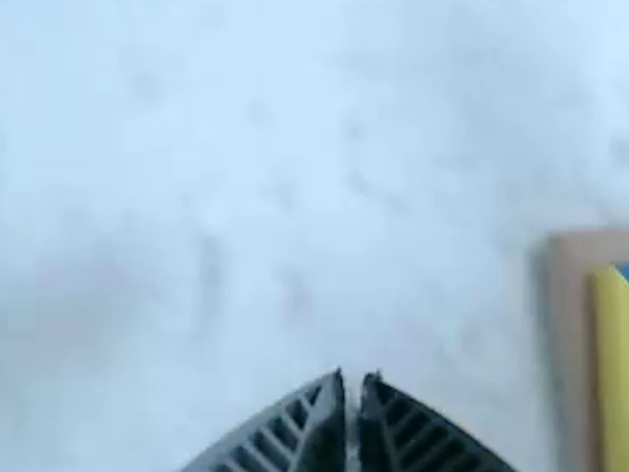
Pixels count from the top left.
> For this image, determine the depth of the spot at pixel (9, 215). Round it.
about 19 cm
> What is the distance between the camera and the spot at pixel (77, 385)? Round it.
about 19 cm
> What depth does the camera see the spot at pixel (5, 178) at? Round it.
about 19 cm
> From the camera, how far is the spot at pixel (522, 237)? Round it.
about 20 cm
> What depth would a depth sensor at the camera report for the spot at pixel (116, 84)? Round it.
about 19 cm
